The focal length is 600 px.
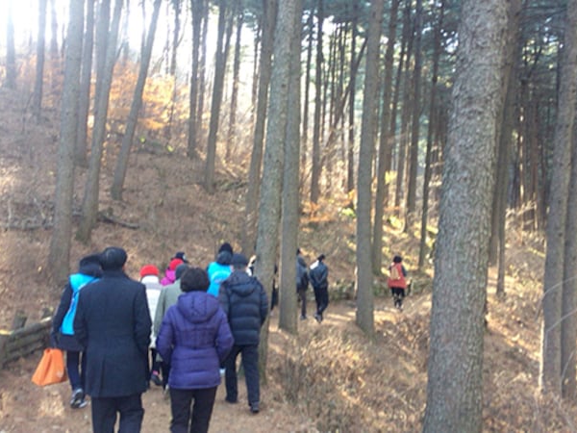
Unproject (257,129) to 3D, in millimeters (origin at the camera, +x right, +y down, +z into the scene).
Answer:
(-878, -2449, 16879)

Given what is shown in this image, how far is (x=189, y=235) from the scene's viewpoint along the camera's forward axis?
21377 mm

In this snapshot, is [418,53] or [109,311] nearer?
[109,311]

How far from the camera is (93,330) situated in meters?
5.09

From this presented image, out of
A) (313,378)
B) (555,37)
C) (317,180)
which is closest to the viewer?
(313,378)

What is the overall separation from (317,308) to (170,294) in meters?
9.82

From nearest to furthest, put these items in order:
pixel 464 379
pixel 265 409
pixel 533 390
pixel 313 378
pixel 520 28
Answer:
pixel 464 379, pixel 265 409, pixel 313 378, pixel 533 390, pixel 520 28

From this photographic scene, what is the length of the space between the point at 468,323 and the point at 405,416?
4830 mm

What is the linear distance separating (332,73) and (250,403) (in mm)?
23945

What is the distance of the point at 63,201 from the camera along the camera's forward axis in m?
13.6

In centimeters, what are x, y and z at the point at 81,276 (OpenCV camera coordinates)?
(-237, 69, 686)

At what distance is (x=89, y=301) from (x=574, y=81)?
38.3 ft

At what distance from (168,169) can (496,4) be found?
21041 mm

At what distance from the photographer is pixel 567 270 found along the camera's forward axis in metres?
13.5

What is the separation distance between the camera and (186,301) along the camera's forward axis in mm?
5509

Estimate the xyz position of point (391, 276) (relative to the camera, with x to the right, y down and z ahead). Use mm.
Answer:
(3182, 1849, 18438)

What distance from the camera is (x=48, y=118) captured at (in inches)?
1074

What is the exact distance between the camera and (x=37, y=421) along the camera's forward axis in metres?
7.16

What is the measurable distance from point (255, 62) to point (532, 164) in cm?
1529

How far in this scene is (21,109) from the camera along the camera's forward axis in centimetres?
2758

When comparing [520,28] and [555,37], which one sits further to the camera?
[555,37]

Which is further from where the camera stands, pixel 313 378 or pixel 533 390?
pixel 533 390

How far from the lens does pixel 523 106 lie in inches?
1086
